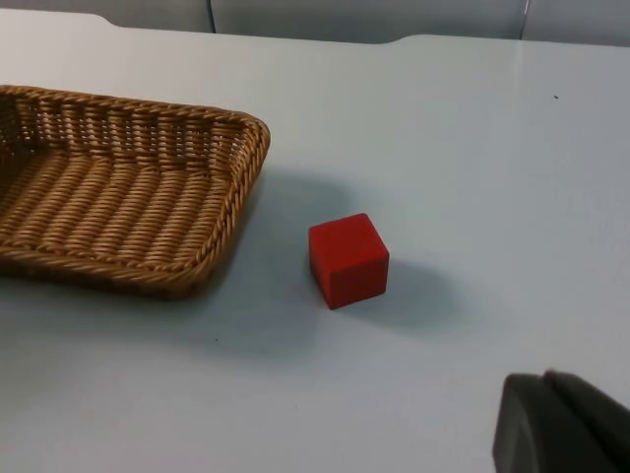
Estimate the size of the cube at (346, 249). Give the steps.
Actual size: about 6.7 cm
Endpoints: (337, 219), (362, 299)
Size in the image = sqrt((362 - 337)^2 + (299 - 219)^2) = 84 px
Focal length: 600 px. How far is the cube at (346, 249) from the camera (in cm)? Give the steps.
Depth = focal length * actual size / size in the image = 600 * 6.7 / 84 = 47.9 cm
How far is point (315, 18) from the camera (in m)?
0.797
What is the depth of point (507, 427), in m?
0.116
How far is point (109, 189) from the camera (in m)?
0.565
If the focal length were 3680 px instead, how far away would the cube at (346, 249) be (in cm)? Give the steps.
Depth = focal length * actual size / size in the image = 3680 * 6.7 / 84 = 293.5 cm
